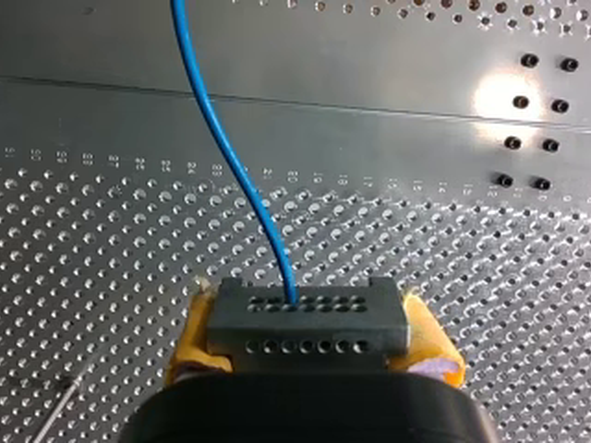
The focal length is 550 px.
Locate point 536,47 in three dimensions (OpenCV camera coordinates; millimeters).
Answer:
(177, -128, 413)

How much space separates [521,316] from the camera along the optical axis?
0.476 metres

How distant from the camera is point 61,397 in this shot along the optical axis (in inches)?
18.61

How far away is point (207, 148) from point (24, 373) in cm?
26.2

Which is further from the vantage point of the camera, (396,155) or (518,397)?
(518,397)

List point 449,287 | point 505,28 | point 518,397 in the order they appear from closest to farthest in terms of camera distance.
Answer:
1. point 505,28
2. point 449,287
3. point 518,397

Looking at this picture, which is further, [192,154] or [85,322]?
[85,322]

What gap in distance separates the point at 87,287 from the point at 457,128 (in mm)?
327

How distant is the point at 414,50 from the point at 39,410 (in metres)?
0.444

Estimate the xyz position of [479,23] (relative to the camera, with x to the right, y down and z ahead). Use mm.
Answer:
(133, -144, 408)

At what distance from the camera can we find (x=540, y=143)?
0.433 metres

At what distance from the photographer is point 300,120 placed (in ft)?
1.402

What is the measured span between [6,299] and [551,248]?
456 millimetres

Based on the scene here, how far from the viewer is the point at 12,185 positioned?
1.449 ft

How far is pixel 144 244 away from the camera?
1.495 feet

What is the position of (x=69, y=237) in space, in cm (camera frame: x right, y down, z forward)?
(-18.4, 1.3, 45.4)

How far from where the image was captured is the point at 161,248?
45.7 cm

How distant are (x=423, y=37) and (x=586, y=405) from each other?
14.10 inches

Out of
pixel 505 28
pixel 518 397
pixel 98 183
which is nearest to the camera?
pixel 505 28

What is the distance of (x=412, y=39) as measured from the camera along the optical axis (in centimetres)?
41.1

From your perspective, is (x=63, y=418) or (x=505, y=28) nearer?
(x=505, y=28)

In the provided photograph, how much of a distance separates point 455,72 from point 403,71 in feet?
0.127

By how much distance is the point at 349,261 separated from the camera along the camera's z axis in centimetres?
46.1
